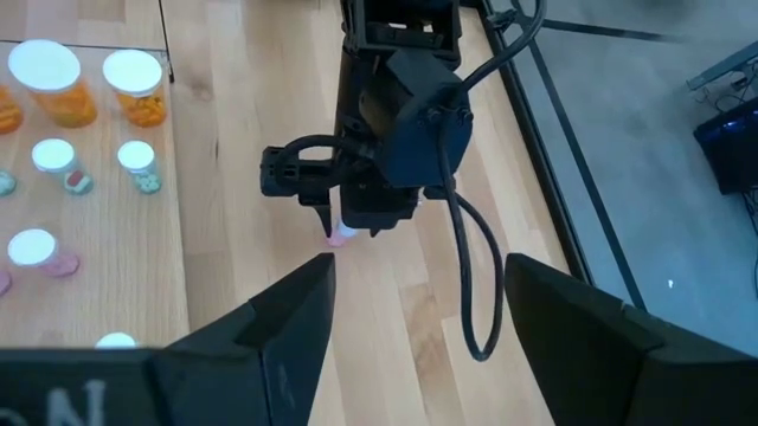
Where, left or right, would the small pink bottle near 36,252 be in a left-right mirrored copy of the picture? right
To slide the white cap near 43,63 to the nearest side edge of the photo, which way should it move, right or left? left
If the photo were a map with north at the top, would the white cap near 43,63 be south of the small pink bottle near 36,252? no
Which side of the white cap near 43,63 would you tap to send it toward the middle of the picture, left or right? left
